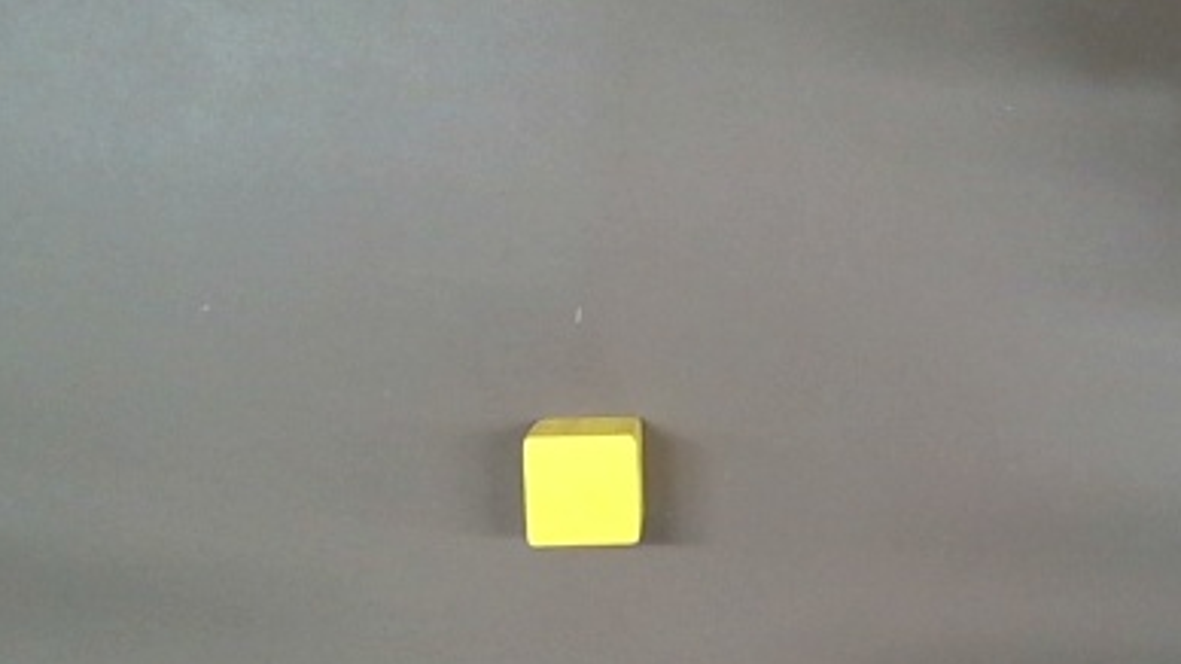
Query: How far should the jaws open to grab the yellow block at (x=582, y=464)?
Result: about 5.0 centimetres
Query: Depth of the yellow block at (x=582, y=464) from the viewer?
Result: about 51.3 centimetres
